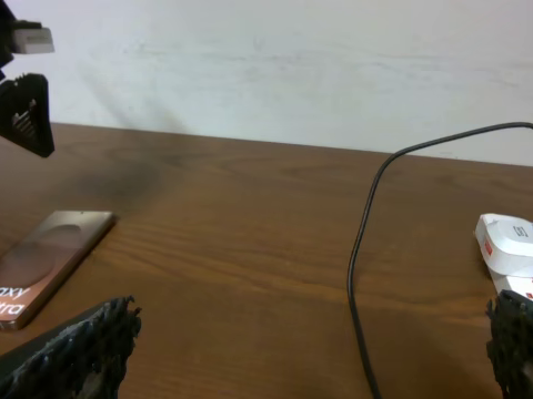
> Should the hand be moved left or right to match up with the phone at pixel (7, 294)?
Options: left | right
left
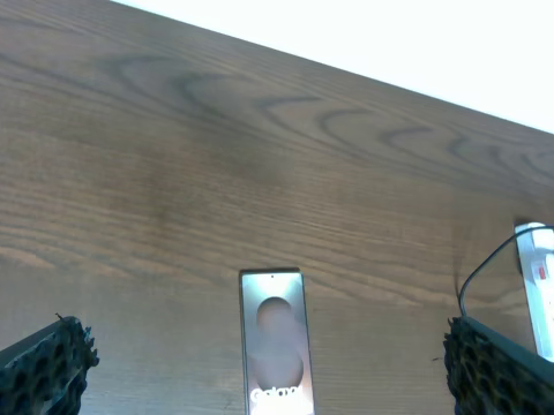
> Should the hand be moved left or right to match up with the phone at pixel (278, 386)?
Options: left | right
right
